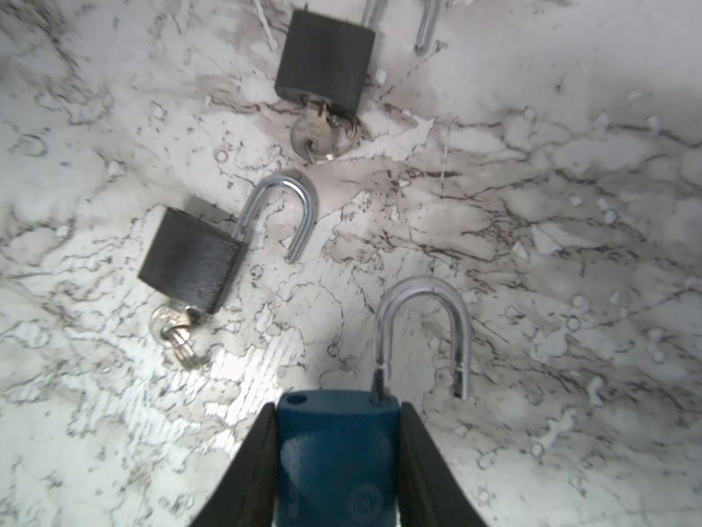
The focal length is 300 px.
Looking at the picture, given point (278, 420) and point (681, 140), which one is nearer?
point (278, 420)

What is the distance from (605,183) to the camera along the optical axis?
0.374ft

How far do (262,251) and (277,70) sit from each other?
6.9 cm

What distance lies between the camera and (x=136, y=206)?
120 mm

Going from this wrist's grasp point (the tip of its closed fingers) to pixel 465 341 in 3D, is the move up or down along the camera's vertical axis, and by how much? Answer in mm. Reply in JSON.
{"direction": "up", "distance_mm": 22}

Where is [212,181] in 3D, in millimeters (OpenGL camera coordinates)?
(-57, 32, -118)

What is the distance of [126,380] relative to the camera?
0.122 metres

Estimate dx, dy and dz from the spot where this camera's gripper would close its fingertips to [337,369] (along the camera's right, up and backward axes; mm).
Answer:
(-2, 8, -23)

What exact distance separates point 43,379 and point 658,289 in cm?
25.0

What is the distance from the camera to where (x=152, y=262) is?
108 mm

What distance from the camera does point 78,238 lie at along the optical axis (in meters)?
0.121

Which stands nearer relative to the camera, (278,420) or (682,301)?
(278,420)

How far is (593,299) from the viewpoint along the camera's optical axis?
0.115m

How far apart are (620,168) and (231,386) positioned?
0.172 metres

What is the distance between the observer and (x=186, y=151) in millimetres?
118

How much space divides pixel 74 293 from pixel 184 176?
0.066 meters

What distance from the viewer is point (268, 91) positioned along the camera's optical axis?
0.383 feet

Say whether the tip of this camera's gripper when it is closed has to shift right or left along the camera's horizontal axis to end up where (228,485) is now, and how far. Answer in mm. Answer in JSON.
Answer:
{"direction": "left", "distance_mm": 22}

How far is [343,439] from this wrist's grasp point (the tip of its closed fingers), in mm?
20

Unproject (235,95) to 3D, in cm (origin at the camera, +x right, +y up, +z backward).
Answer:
(-4.7, 6.4, -11.7)

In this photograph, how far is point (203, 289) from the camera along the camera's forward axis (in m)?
0.108

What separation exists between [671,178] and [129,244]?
0.703ft

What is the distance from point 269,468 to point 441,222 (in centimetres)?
9.3

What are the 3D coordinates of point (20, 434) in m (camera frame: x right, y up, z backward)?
(-0.141, -0.068, -0.124)
